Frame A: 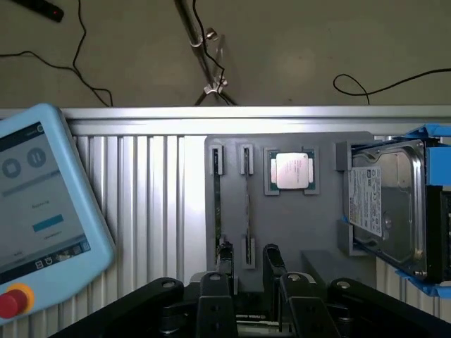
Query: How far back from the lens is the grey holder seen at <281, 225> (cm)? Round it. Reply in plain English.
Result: I'd say 34 cm.
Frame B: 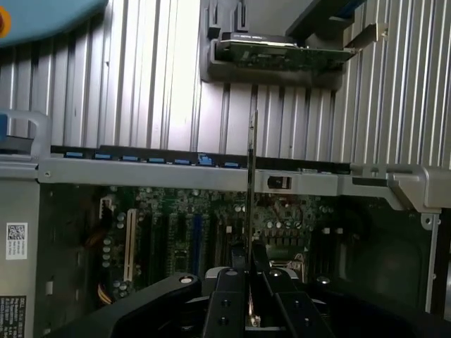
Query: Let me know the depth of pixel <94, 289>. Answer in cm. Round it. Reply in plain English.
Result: Estimated at 33 cm.
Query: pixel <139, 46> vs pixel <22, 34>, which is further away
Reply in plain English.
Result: Pixel <139, 46> is deeper.
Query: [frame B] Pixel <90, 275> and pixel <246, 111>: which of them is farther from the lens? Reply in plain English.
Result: Pixel <246, 111> is more distant.
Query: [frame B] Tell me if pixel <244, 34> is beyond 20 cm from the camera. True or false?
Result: True
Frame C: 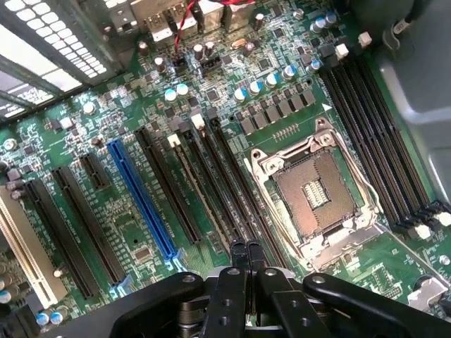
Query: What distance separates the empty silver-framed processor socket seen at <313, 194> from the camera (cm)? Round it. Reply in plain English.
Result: 21 cm.
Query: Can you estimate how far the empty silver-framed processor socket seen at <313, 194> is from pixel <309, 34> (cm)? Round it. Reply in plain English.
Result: About 12 cm.
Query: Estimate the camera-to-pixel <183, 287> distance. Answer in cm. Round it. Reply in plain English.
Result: It's roughly 10 cm from the lens.
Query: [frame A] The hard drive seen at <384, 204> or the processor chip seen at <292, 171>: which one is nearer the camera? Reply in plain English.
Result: The hard drive is nearer the lens.
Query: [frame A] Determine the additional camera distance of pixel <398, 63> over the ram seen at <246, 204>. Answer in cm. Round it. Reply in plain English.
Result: By about 82 cm.
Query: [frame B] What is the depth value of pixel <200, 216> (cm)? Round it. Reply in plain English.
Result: Its depth is about 36 cm.
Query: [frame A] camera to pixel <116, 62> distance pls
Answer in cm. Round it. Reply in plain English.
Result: I'd estimate 119 cm.
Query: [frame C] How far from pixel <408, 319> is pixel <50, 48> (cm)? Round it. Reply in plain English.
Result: It comes to 18 cm.
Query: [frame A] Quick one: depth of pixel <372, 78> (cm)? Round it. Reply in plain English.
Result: Estimated at 116 cm.
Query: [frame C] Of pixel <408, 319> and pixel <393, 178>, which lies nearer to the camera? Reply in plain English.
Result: Pixel <408, 319>.
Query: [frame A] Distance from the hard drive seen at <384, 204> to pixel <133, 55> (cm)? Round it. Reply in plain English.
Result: Looks like 121 cm.
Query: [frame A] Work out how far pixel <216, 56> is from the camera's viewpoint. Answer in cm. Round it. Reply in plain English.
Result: Maybe 118 cm.
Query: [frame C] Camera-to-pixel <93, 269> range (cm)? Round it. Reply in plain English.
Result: Roughly 20 cm.
